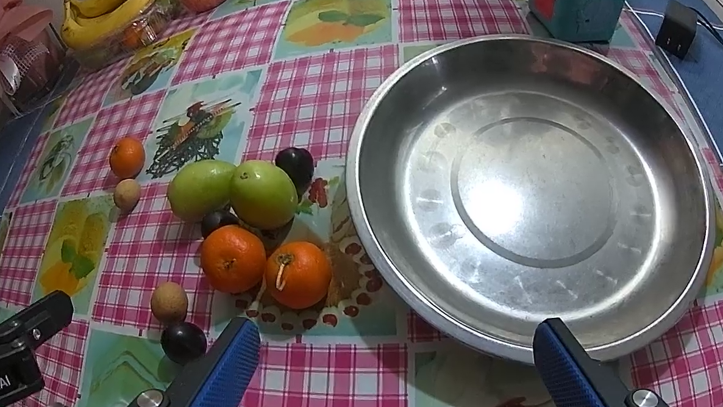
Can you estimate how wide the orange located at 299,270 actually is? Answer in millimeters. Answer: Looks like 35mm.
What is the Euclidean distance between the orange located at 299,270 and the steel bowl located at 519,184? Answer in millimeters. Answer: My estimate is 144mm.
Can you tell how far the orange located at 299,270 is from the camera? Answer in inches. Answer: The camera is 7.4in from the orange located at 299,270.
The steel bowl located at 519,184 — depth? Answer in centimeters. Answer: About 23.0cm.
